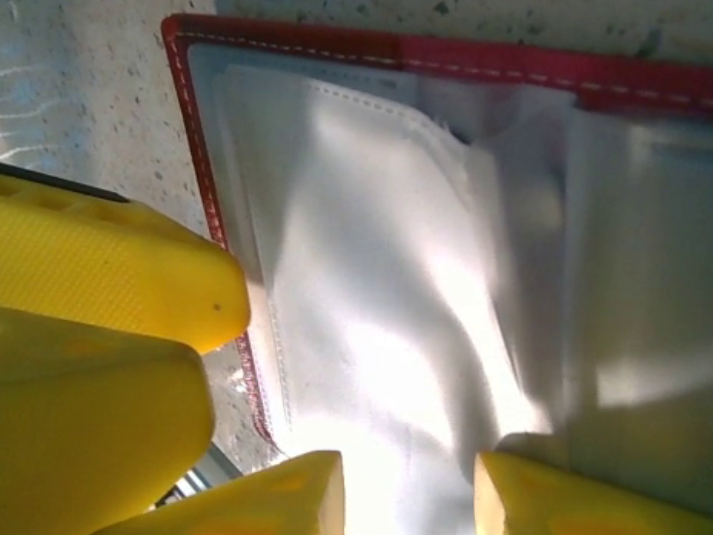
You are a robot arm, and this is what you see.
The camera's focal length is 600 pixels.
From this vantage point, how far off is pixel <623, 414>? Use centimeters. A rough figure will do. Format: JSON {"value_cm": 7}
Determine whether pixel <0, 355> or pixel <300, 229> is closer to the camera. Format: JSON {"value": "pixel <0, 355>"}
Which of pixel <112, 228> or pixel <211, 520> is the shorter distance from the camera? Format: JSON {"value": "pixel <211, 520>"}
